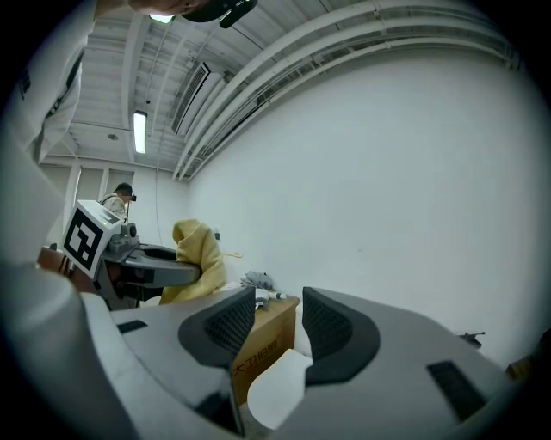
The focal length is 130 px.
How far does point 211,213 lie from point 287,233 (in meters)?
1.57

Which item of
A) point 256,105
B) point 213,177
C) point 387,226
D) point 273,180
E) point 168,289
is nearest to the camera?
point 168,289

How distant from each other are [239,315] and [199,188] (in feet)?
10.32

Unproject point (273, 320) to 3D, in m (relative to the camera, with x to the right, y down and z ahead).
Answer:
(-0.022, 0.586, 0.659)

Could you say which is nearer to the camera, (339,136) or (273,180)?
(339,136)

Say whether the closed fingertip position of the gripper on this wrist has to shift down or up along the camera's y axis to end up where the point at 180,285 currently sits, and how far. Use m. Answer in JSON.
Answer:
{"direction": "down", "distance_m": 0.033}

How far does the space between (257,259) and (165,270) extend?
1.15m

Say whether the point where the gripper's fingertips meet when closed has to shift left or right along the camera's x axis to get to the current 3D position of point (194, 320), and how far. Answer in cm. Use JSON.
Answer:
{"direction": "left", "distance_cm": 3.2}

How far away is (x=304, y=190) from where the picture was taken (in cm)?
93.2

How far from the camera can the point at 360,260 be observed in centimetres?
66.4

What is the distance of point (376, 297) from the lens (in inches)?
22.68

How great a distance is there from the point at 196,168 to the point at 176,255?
3425 mm

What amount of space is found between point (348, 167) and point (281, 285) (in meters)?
1.03

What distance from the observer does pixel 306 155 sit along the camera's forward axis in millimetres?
931

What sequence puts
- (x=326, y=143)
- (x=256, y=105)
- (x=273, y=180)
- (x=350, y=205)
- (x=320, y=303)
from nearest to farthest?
(x=320, y=303) → (x=350, y=205) → (x=326, y=143) → (x=273, y=180) → (x=256, y=105)

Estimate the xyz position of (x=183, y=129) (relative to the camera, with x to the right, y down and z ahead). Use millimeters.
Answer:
(-1479, -1471, 1539)

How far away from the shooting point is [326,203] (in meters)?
0.82

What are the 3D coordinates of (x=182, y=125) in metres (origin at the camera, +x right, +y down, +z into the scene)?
(-1.416, -1.461, 1.430)

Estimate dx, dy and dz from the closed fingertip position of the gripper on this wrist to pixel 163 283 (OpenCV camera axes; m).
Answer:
(-0.133, 0.022, 0.014)

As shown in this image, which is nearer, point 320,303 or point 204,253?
point 320,303

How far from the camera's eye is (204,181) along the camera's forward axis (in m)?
2.39

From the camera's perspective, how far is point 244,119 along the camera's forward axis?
1475 mm

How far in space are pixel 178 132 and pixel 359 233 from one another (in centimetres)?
269.7

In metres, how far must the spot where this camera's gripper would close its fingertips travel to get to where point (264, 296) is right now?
0.85

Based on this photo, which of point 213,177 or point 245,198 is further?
point 213,177

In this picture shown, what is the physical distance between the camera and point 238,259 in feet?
4.79

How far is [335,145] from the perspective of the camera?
0.78 metres
